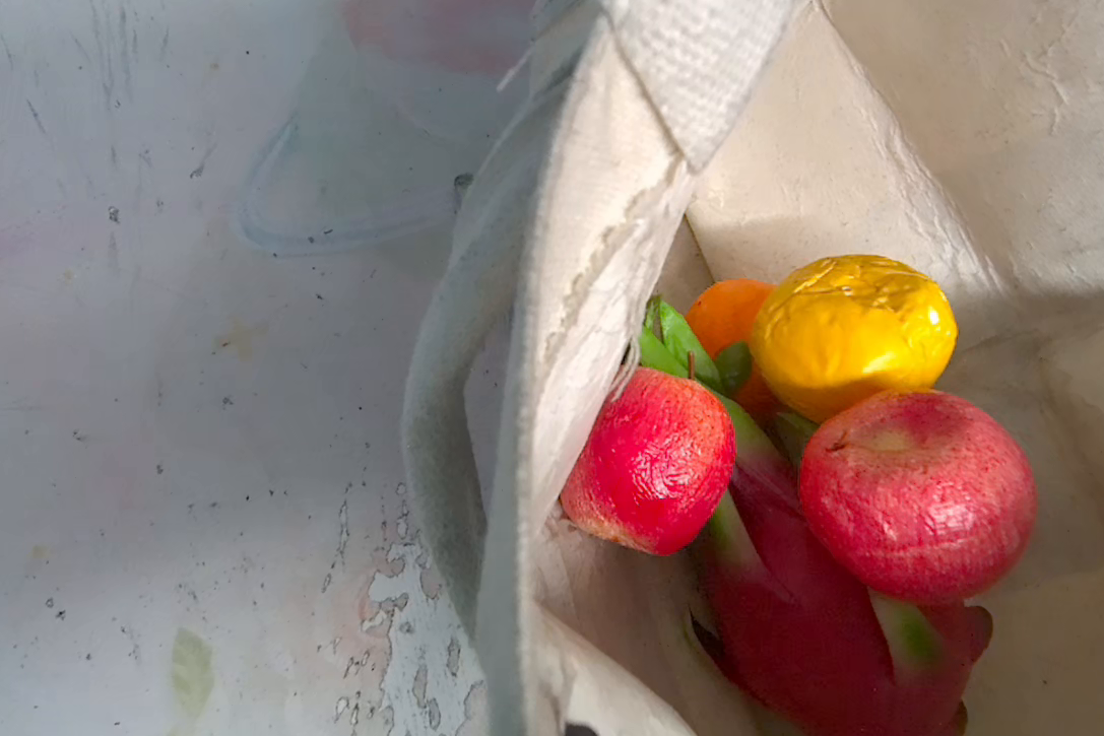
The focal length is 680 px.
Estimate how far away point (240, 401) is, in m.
0.31
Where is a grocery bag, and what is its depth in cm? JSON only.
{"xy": [1067, 4], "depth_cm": 20.0}
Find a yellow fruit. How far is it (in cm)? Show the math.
Location: (857, 321)
Endpoints: (829, 258), (870, 394)
Apparent size = √((870 − 829)² + (394 − 258)²) = 142 px
Physical size ≈ 4.3 cm
Depth = focal length × physical size ÷ apparent size = 680 × 4.3 ÷ 142 = 20.6 cm
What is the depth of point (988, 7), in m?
0.22
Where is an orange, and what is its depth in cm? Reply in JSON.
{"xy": [722, 313], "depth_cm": 25.9}
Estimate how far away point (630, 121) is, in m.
0.08
